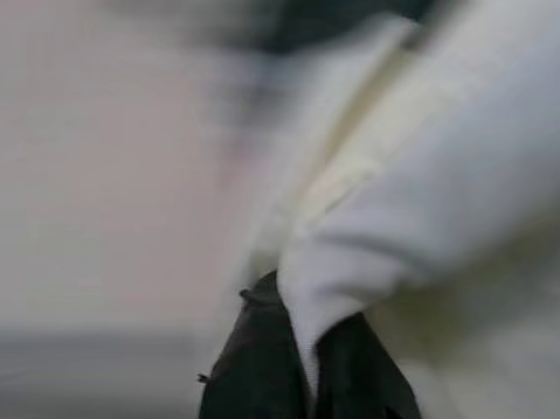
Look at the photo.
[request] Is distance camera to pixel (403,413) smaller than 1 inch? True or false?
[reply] false
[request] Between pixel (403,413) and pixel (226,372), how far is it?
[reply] 1.1 inches
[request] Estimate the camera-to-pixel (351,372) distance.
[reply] 2.8 inches
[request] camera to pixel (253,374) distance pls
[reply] 2.7 inches
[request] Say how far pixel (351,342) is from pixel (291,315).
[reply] 0.4 inches
